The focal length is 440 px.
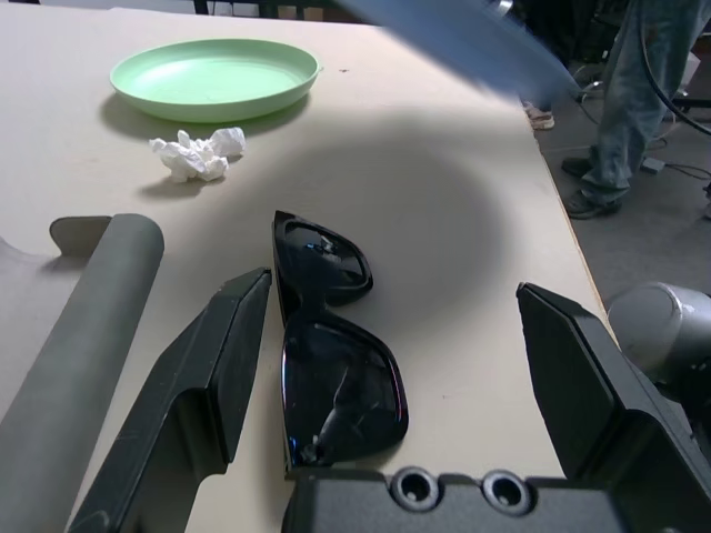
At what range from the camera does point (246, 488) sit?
15.5 centimetres

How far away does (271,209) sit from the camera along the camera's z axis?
0.288 meters

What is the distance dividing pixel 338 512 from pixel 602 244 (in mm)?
1612

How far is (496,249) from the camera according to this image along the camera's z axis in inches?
10.35

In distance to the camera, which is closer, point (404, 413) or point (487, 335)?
point (404, 413)

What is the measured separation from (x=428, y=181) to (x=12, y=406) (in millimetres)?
266

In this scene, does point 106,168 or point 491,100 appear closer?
point 106,168

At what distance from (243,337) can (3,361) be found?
0.162 meters

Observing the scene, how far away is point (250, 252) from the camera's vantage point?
10.00 inches

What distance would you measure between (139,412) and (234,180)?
0.261m

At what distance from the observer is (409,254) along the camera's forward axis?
0.840 ft

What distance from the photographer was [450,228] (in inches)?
10.91

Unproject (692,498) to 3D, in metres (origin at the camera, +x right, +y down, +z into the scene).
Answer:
(0.051, 0.035, 0.066)

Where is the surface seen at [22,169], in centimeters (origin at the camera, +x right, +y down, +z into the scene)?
(-24.1, -7.2, 31.5)

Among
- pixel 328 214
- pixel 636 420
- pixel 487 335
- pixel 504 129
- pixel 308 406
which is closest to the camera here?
pixel 636 420

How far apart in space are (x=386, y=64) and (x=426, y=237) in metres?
0.326

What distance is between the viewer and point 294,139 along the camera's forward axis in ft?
1.196

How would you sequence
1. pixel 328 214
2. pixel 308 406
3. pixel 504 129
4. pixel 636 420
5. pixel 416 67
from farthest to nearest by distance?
pixel 416 67 > pixel 504 129 > pixel 328 214 > pixel 308 406 > pixel 636 420

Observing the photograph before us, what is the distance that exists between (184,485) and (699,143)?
8.357ft

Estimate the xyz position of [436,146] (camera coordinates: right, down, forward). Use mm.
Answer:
(67, -102, 362)

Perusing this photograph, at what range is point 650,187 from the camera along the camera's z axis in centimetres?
170.1

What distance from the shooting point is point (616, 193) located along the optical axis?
145.8 cm

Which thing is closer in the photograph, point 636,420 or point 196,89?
point 636,420
